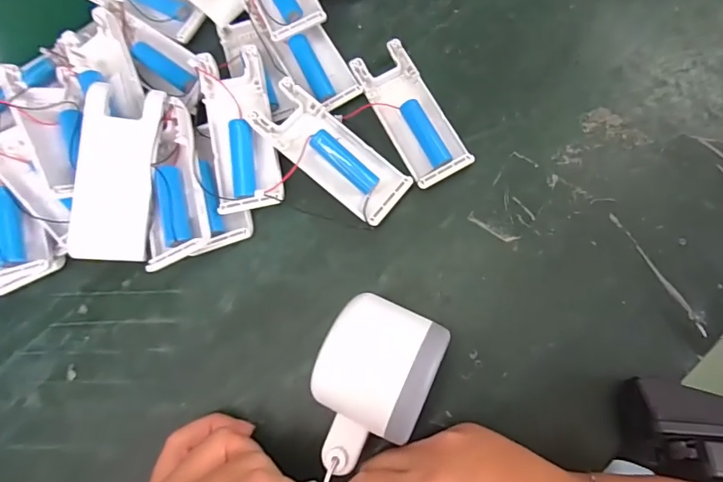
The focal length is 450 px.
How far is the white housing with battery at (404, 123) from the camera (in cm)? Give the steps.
Edge pixels: (387, 43), (461, 170)
True span ~ 9.9 cm
Span in the image = sqrt((461 - 387)**2 + (170 - 43)**2) = 147 px
Distance from the camera = focal length * true span / span in the image = 450 * 9.9 / 147 = 30.3 cm
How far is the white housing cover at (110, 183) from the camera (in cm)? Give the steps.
Edge pixels: (108, 84), (87, 259)
True span ~ 10.4 cm
Span in the image = sqrt((108 - 87)**2 + (259 - 84)**2) = 176 px
Distance from the camera = focal length * true span / span in the image = 450 * 10.4 / 176 = 26.6 cm
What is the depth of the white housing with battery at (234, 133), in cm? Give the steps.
Edge pixels: (242, 48), (266, 206)
True span ~ 10.3 cm
Span in the image = sqrt((266 - 242)**2 + (206 - 48)**2) = 160 px
Distance from the camera = focal length * true span / span in the image = 450 * 10.3 / 160 = 29.0 cm
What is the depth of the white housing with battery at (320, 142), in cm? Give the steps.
Edge pixels: (253, 114), (382, 220)
True span ~ 10.7 cm
Span in the image = sqrt((382 - 253)**2 + (220 - 114)**2) = 167 px
Distance from the camera = focal length * true span / span in the image = 450 * 10.7 / 167 = 28.8 cm
